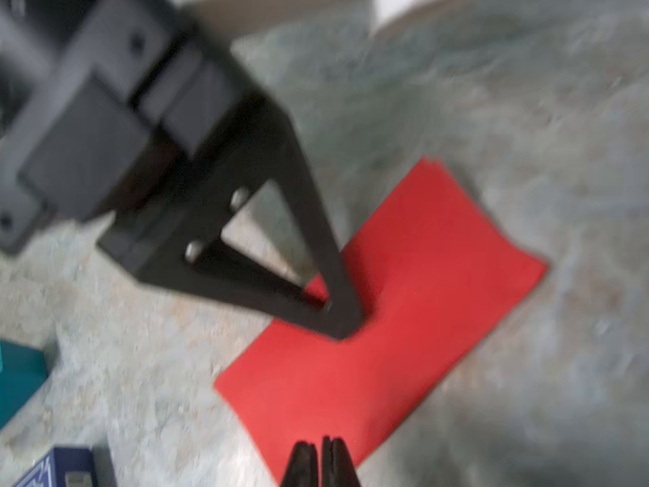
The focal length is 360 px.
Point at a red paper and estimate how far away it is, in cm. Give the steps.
Pixel: (441, 277)
Edges: (259, 449), (485, 216)
Apparent span = √((485 - 259)² + (449 - 216)²) = 325 px
True span ≈ 11.8 cm
Depth = focal length × true span / apparent span = 360 × 11.8 / 325 = 13.1 cm
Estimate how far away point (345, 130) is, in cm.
19.1
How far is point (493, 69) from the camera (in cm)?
16.7
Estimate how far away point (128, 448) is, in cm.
16.1
